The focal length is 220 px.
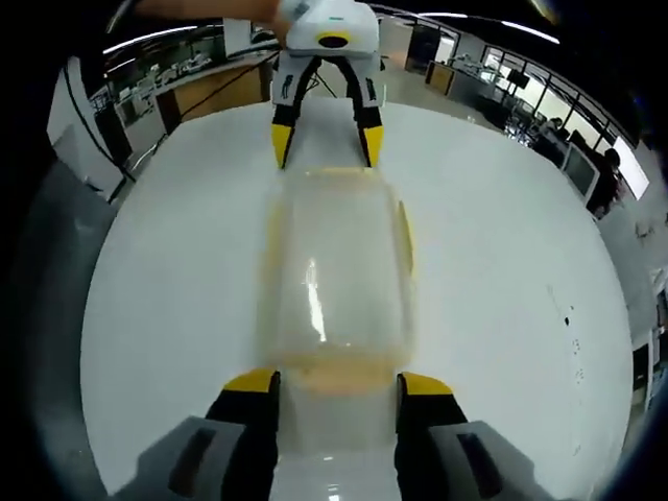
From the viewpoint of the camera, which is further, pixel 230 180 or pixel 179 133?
pixel 179 133

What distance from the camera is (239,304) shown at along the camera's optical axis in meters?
0.148

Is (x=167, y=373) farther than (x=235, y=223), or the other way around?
(x=235, y=223)

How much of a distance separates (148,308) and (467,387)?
266 mm

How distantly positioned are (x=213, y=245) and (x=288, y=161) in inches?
5.21

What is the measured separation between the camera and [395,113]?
339 millimetres

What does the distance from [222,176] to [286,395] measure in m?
0.232

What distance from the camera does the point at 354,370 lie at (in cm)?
13.2

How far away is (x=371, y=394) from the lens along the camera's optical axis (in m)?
0.125

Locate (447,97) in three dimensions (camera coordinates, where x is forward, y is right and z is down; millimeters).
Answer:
(2953, 2237, -3437)

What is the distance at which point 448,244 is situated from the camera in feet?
0.612

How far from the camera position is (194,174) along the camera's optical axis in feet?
0.719

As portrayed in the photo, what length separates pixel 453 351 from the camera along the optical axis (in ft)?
0.459

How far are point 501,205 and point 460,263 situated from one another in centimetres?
15.2

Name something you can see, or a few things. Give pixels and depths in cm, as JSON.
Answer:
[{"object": "pale yellow latch", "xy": [339, 376], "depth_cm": 13.0}]

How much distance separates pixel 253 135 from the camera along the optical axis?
0.266 meters

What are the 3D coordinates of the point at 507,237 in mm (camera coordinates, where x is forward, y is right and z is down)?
(202, 206, -38)

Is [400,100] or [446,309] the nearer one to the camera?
[446,309]
